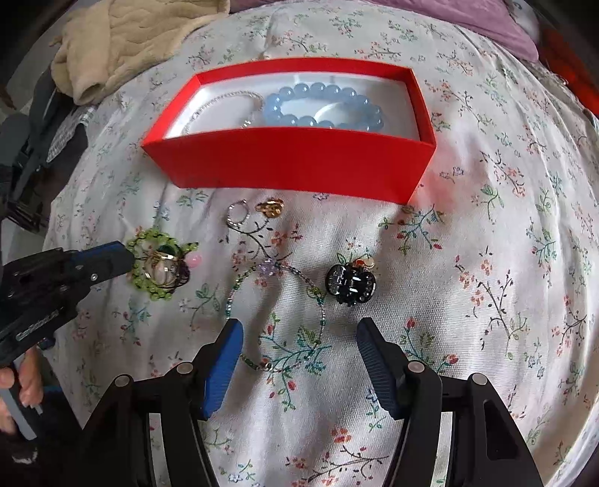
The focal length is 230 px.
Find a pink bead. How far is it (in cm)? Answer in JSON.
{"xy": [195, 259], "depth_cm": 14.8}
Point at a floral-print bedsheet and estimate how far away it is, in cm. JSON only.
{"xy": [468, 285], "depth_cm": 11.2}
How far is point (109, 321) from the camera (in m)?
0.138
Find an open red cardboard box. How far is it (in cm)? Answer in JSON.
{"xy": [296, 159], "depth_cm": 11.8}
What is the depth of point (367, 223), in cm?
13.6
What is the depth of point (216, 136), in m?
0.106
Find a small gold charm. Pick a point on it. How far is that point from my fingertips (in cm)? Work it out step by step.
Where the fingertips would meet: at (302, 327), depth ≈ 12.9 cm
Small gold charm: at (270, 207), depth ≈ 14.7 cm
Ahead = object depth - fingertip depth = 14.7 - 12.9 = 1.8 cm
Right of the fingertips ≈ -2.0 cm
Down from the fingertips ≈ -7.3 cm
Total distance = sqrt(ahead^2 + right^2 + down^2) = sqrt(1.8^2 + (-2.0)^2 + (-7.3)^2) = 7.8 cm
